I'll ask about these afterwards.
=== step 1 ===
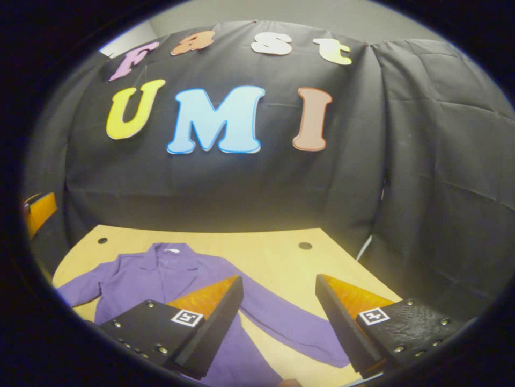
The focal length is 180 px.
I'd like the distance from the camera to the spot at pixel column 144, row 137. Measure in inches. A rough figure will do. 23 inches
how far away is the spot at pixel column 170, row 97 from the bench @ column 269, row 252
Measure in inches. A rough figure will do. 32 inches
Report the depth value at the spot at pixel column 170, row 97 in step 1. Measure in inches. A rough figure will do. 22 inches
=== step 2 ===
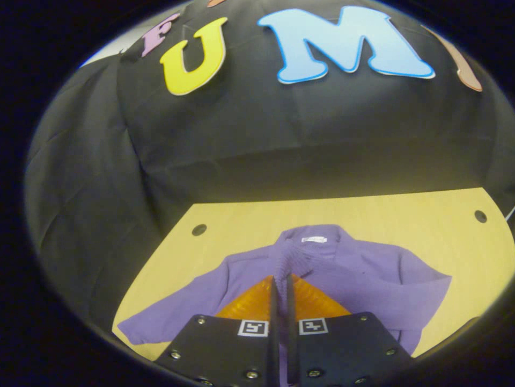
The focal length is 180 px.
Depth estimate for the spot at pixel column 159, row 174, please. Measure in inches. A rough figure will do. 28 inches
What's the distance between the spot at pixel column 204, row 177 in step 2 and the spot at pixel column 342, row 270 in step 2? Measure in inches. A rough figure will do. 21 inches
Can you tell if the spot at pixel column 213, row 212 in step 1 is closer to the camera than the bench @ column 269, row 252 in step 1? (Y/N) N
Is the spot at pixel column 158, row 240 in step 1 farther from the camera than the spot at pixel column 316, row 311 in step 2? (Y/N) Y
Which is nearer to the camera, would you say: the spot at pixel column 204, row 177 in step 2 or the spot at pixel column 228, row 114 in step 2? the spot at pixel column 228, row 114 in step 2
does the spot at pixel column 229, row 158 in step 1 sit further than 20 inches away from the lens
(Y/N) Y
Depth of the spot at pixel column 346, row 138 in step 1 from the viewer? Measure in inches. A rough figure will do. 25 inches
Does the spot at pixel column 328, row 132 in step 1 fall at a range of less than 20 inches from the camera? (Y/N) N
